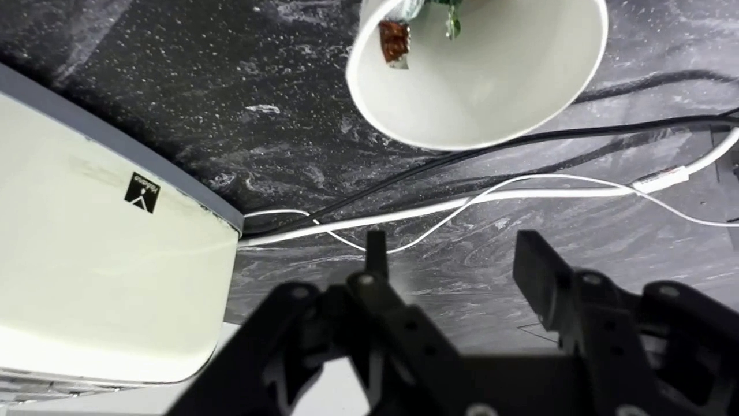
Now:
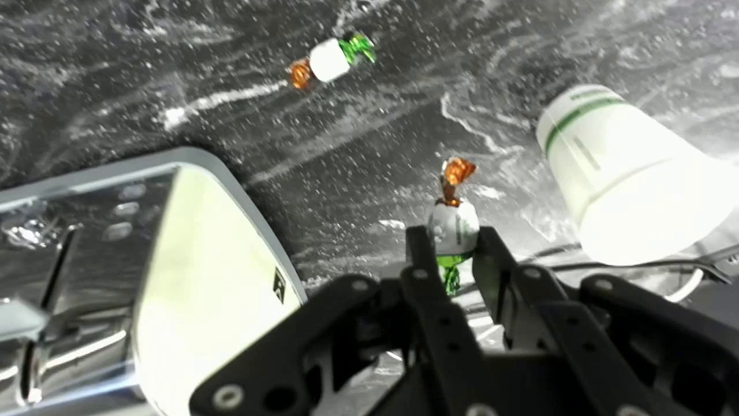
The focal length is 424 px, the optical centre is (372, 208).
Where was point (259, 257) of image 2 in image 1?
[90, 168]
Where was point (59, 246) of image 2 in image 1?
out of view
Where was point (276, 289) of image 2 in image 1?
[133, 197]
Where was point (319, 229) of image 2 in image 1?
[183, 124]
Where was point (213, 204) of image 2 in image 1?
out of view
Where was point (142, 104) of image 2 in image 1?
out of view
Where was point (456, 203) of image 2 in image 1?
moved
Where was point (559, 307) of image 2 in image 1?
on the gripper
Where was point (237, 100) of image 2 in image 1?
out of view
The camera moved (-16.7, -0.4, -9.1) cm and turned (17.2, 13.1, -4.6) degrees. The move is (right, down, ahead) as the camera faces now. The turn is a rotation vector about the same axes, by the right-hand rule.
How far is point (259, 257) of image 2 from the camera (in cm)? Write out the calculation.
Match in image 1: (90, 168)
Lens distortion: small
Without the rotation = (90, 168) rotated by (-17.2, -13.1, 4.6) degrees = (-82, 270)
Disparity in x = -82 - 259 = -341 px
Pixels from centre = -82 - 372 = -454 px
Depth = (focal length · move right - pixels from centre · move ahead) / disparity = (424 · (-16.7) - (-454) · (-9.1)) / (-341) = (-7080.8 - 4131.4) / (-341) = -11212.2 / (-341) = 32.9 cm
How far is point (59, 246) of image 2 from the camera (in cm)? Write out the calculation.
Match in image 1: out of view, so can't triangulate
Depth ≈ 25.4 cm
